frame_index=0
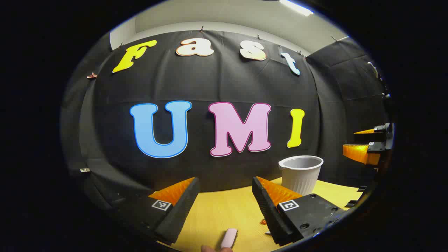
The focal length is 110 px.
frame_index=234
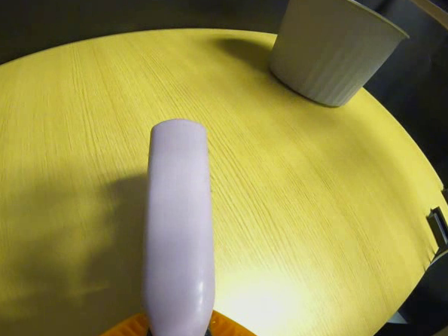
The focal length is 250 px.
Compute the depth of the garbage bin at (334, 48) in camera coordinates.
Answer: 29.8 cm
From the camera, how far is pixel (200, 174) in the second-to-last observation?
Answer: 53.9 cm
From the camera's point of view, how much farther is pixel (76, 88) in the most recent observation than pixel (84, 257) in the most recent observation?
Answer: 11.7 cm
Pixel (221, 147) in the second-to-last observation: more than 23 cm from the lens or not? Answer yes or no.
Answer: yes
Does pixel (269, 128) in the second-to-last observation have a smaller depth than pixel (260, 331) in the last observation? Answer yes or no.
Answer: no
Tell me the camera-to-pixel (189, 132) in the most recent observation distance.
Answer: 14.8 cm
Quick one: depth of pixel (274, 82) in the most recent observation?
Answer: 41.3 cm
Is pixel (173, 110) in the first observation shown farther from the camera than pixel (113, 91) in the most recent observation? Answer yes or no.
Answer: yes
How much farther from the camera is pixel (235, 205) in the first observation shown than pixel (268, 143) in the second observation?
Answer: 13.7 cm
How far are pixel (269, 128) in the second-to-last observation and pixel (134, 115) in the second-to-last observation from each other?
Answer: 74.8 cm
